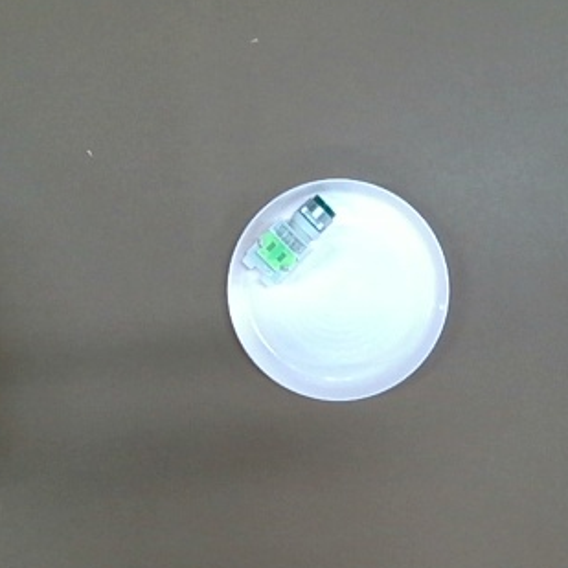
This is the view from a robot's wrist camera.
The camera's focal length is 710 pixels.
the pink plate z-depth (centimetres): 60.6
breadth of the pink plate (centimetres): 18.6
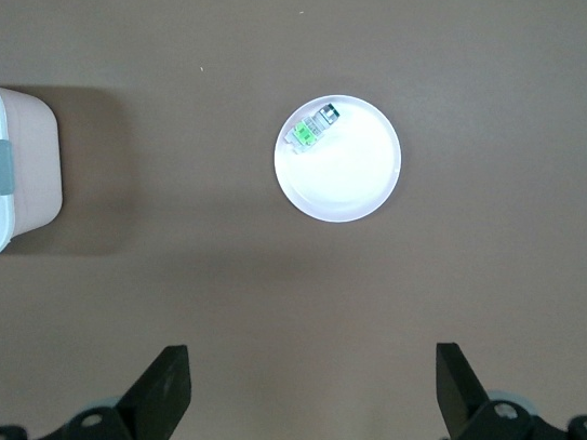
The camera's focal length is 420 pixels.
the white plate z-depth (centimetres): 62.6
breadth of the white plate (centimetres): 18.7
